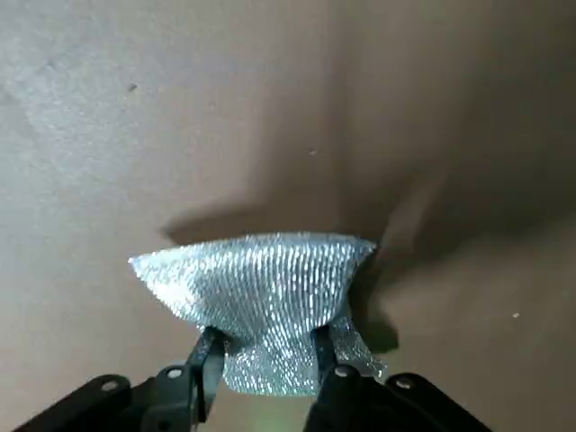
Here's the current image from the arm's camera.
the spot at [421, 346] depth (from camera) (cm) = 18.9
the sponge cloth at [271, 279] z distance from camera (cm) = 12.7
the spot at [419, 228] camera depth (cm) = 13.8
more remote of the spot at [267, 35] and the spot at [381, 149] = spot at [381, 149]
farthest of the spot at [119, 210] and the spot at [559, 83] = spot at [119, 210]
